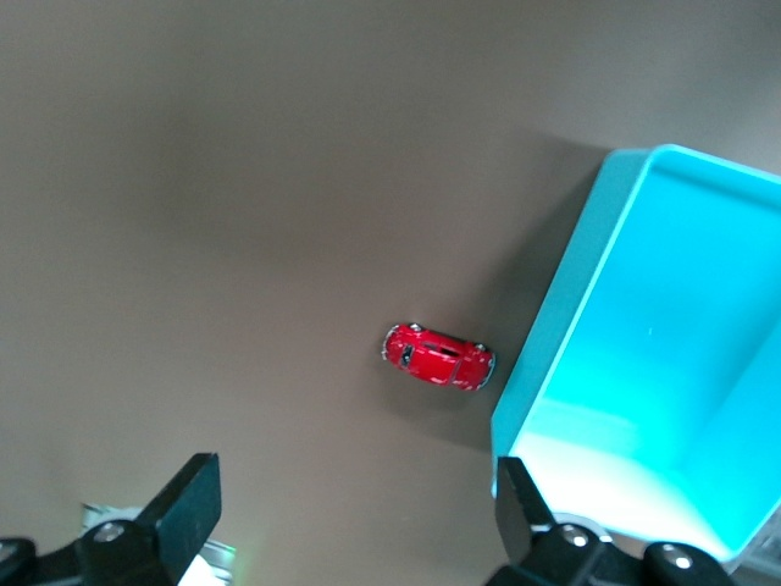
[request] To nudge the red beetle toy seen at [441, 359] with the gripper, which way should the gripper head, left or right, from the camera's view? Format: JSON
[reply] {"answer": "right"}
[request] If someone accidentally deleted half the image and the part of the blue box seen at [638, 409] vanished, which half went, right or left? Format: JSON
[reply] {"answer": "right"}
